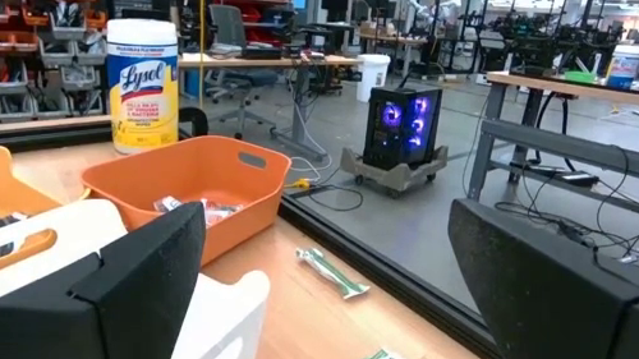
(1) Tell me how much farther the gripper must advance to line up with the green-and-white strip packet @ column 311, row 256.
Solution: 26.8 cm
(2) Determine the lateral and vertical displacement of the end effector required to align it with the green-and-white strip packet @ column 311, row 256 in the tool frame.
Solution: 1.6 cm to the right, 20.5 cm down
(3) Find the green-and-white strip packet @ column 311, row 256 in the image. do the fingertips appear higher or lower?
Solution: higher
